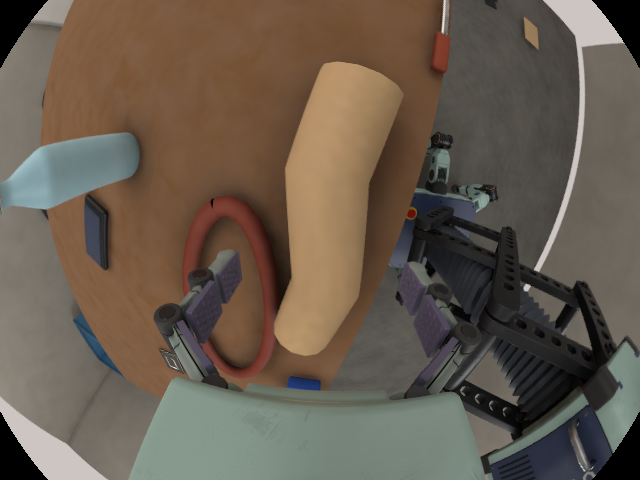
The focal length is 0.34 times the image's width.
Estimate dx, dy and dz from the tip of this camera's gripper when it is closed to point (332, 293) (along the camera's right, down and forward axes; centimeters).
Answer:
(0.9, 2.4, 3.6)

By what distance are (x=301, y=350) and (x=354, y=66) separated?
253 mm

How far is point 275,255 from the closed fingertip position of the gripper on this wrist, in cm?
11.4

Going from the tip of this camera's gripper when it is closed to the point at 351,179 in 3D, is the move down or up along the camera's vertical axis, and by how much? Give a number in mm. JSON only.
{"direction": "up", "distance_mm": 60}

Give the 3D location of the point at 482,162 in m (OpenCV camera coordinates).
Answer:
(0.867, -0.413, 0.890)

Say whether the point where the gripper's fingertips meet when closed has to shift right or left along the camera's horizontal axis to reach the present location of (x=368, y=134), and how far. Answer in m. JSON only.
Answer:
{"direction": "right", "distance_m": 0.030}

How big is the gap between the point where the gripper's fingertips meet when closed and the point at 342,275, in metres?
0.036

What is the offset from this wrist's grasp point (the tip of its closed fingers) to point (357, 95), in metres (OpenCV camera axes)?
(0.023, -0.110, -0.024)

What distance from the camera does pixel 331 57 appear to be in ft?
0.502

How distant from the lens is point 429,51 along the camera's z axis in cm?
14.1

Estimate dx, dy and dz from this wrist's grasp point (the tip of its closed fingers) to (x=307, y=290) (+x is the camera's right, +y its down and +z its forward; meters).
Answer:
(-0.011, 0.022, 0.040)

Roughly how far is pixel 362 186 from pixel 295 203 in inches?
1.92

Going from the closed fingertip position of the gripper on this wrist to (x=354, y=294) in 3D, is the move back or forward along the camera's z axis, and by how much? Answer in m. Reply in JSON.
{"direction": "forward", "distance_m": 0.050}

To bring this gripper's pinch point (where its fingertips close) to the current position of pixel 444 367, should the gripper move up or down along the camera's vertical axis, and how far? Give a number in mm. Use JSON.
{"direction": "down", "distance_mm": 27}

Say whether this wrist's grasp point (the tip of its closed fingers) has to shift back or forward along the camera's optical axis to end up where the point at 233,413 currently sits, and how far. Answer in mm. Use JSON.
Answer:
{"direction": "back", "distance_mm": 104}

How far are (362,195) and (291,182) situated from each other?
5.1cm

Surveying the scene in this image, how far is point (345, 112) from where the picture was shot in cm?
11.9

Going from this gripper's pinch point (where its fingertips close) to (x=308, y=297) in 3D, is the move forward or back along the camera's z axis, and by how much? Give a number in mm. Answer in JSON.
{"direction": "forward", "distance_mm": 43}

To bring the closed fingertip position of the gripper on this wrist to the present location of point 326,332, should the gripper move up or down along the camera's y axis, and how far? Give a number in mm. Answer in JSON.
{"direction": "down", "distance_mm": 71}

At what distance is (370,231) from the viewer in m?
0.225
